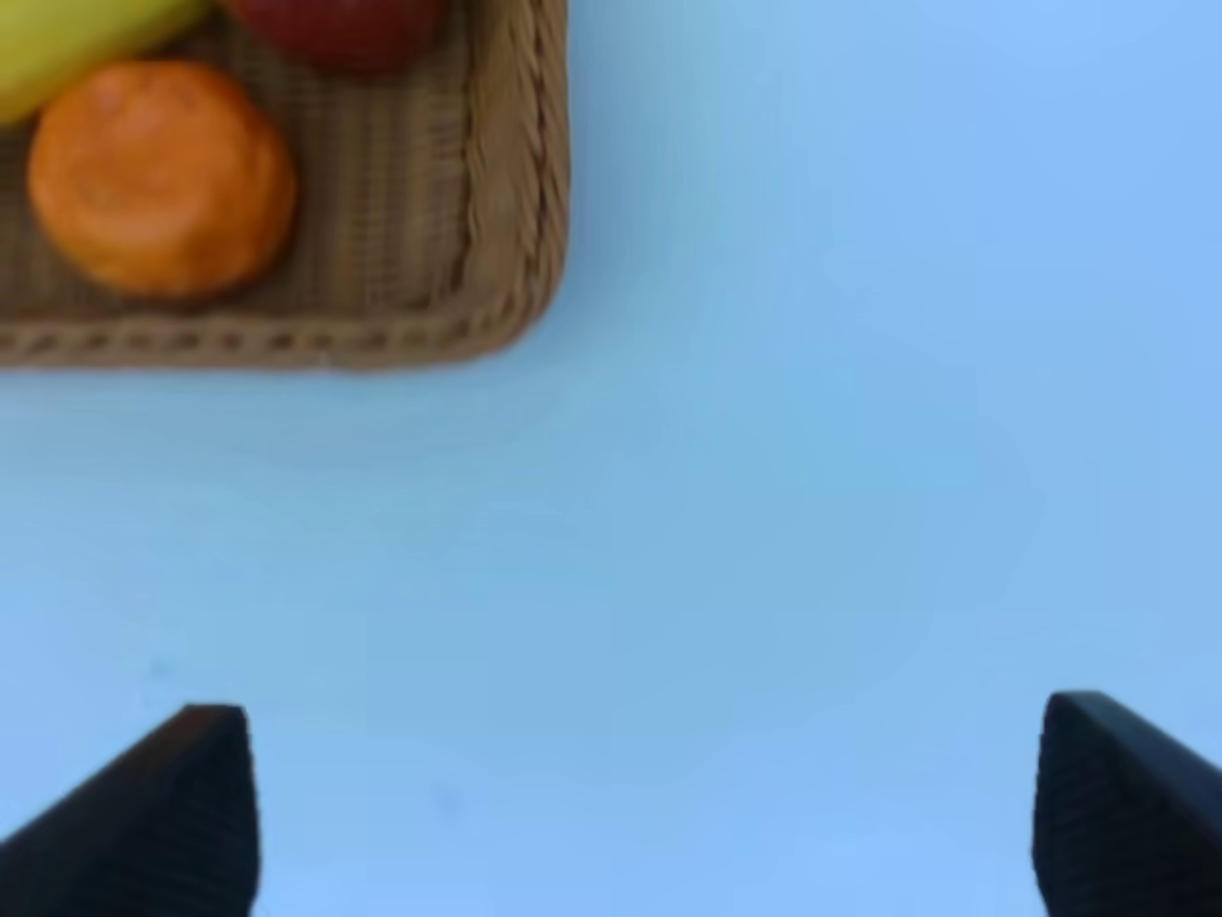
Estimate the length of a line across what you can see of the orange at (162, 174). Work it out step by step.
Real size ≈ 7.3 cm
Endpoints: (162, 62), (162, 298)
Size in pixels = 298 - 62 = 236 px
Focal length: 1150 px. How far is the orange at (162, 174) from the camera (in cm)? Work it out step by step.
Depth = focal length × real size / size in pixels = 1150 × 7.3 / 236 = 35.6 cm
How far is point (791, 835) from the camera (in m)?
0.38
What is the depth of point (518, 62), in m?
0.36
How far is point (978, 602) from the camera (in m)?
0.40
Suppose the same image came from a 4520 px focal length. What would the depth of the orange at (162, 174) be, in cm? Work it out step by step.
Depth = focal length × real size / size in pixels = 4520 × 7.3 / 236 = 139.8 cm
